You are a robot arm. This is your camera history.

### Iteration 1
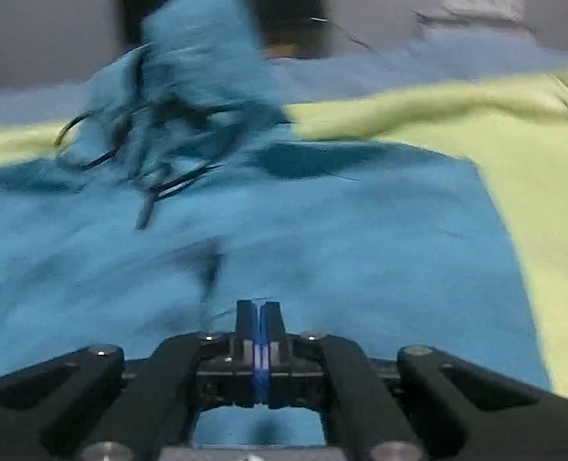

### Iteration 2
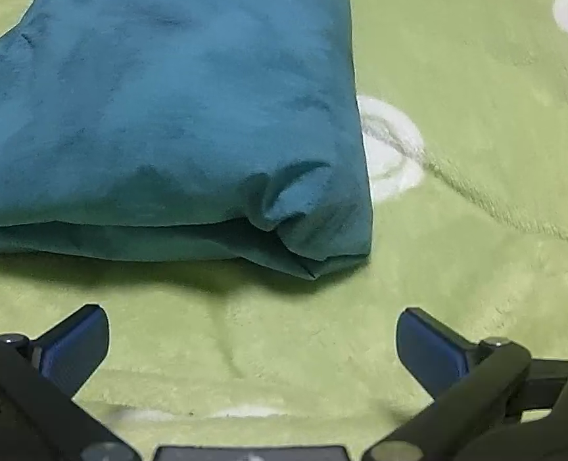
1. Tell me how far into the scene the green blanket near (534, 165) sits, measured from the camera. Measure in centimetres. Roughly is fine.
Approx. 31 cm
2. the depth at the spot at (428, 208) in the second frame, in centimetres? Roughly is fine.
Approx. 30 cm
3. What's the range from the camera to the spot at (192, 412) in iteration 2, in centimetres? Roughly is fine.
Approx. 21 cm
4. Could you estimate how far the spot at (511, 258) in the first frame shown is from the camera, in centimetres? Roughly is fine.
Approx. 32 cm
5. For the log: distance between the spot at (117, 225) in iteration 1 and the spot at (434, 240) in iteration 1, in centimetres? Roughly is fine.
Approx. 24 cm
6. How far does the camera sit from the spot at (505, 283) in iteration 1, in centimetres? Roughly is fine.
Approx. 30 cm
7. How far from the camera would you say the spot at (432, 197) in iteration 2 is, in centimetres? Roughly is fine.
Approx. 30 cm
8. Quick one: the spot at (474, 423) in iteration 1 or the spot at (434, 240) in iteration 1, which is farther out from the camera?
The spot at (434, 240) in iteration 1
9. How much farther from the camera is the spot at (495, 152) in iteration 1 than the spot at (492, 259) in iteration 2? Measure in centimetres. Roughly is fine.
20 cm
